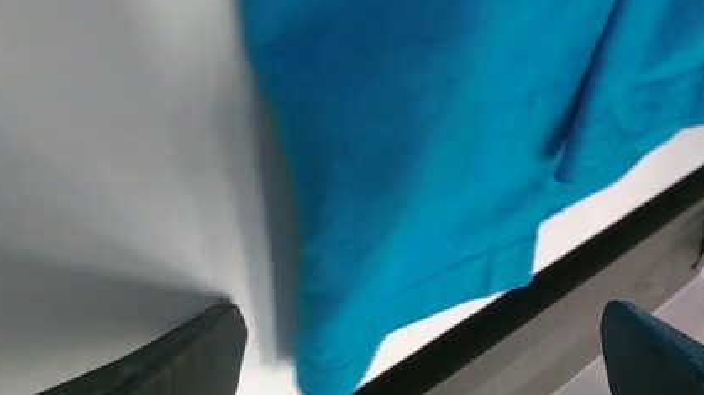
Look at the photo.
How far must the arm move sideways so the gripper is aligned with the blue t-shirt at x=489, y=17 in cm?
right by 1.4 centimetres

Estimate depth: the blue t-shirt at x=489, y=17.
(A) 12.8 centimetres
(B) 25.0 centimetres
A

